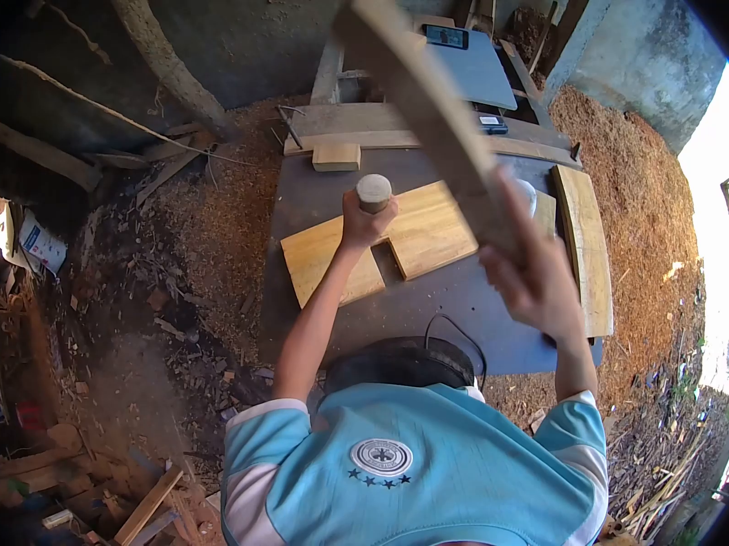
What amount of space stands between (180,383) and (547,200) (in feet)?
5.836

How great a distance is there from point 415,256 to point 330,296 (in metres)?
0.205

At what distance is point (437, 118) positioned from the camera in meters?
0.145

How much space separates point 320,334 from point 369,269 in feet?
0.600

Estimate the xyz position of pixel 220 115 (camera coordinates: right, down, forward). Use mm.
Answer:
(-720, -805, 1114)

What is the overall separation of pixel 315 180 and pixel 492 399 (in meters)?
1.231

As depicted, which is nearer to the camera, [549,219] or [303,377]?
[303,377]

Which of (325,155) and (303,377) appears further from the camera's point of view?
(325,155)

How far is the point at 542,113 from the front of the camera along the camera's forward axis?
63.5 centimetres

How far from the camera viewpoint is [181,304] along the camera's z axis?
128.3cm

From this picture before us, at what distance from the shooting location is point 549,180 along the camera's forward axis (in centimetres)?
57.1

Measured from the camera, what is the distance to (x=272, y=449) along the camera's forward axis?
0.715ft

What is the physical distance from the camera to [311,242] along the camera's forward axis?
0.524 meters

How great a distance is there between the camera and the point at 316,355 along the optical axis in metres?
0.364

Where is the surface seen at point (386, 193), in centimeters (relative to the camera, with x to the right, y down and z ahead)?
(2.5, -9.2, 31.3)

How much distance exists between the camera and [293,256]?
52.1 cm

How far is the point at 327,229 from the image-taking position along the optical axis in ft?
1.738

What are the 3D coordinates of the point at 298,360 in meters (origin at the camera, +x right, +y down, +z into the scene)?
(-0.085, 0.113, 0.343)

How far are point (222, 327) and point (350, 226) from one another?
3.845 feet

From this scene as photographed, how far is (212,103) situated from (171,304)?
3.591ft
